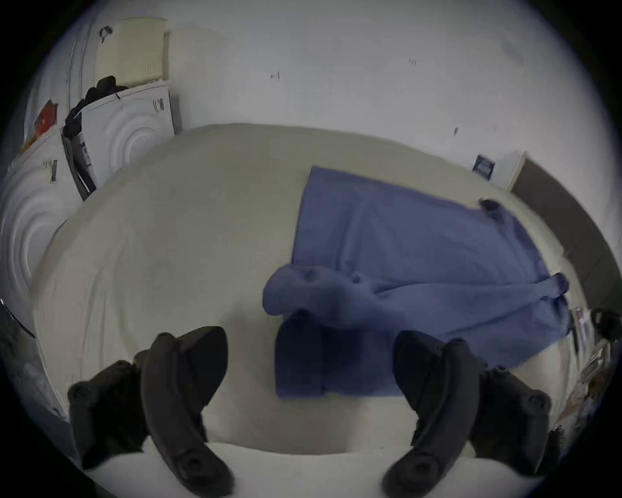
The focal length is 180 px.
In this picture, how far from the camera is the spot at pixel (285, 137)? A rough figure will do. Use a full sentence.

Relative to the camera, the spot at pixel (285, 137) sits at a depth of 20 in.

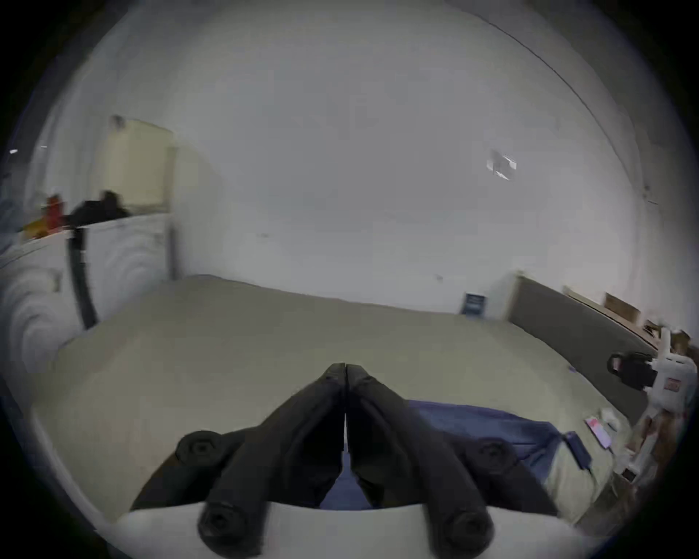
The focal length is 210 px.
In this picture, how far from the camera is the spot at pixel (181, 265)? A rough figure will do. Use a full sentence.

Relative to the camera, the spot at pixel (181, 265) sits at a depth of 41 in.

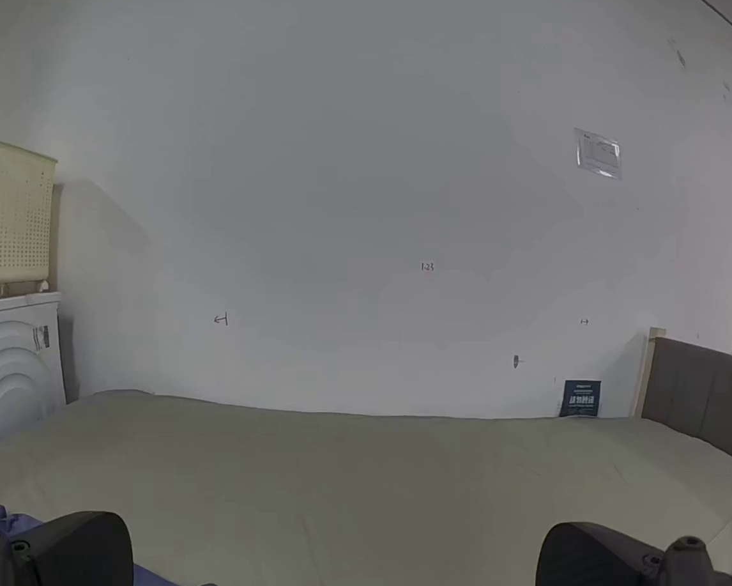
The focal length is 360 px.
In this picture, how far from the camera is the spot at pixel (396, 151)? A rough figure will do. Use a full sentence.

Relative to the camera, the spot at pixel (396, 151) sits at a depth of 44 in.

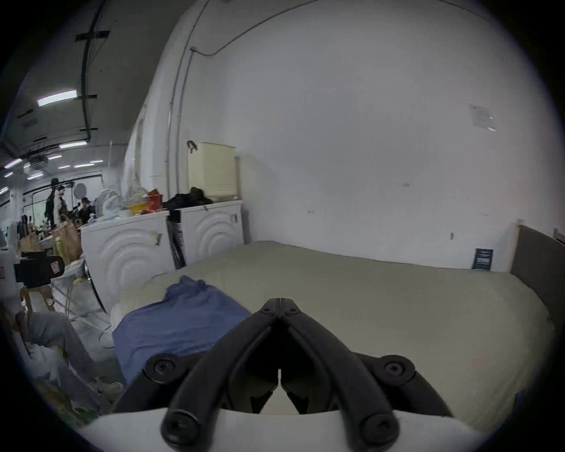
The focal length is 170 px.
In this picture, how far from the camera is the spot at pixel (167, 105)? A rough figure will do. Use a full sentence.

Relative to the camera, the spot at pixel (167, 105) sits at a depth of 53 in.

